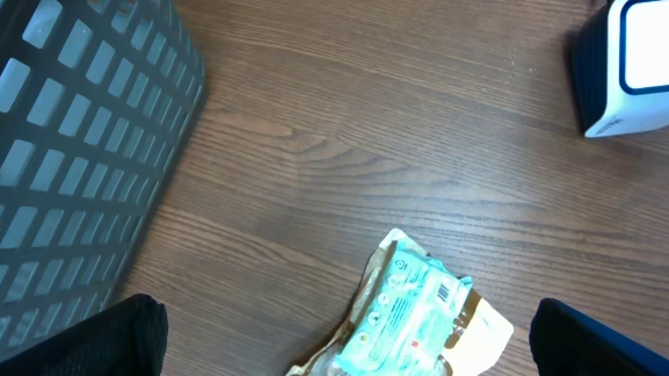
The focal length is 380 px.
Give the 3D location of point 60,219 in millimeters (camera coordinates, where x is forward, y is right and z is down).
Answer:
(253, -183, 21)

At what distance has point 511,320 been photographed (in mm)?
375

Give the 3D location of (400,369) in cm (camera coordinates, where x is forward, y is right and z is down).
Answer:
(32.6, 5.7, 15.8)

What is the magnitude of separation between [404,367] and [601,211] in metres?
0.261

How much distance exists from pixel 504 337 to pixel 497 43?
316mm

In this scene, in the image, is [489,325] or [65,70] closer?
[65,70]

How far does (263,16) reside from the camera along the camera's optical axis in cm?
44.3

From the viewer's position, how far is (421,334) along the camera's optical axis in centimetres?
33.3

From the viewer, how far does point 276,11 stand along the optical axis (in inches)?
17.43

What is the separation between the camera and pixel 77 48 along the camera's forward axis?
214mm

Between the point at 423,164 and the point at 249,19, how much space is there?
26.5 centimetres

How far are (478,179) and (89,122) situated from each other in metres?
0.350

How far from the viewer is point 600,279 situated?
0.376 m

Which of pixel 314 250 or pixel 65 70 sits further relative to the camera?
pixel 314 250

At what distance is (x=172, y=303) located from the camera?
0.400 m

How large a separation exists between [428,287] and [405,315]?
3.4cm

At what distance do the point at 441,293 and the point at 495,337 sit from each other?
0.255 ft

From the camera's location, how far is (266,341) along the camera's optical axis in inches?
15.26

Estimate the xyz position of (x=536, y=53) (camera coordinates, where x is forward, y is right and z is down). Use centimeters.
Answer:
(41.5, 22.7, -15.1)

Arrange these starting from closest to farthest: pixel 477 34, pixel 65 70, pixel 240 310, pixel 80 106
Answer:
pixel 65 70 < pixel 80 106 < pixel 240 310 < pixel 477 34

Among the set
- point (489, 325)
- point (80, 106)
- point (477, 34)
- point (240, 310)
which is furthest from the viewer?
point (477, 34)

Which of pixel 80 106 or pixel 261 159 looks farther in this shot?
pixel 261 159

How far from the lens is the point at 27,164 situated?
0.210 m
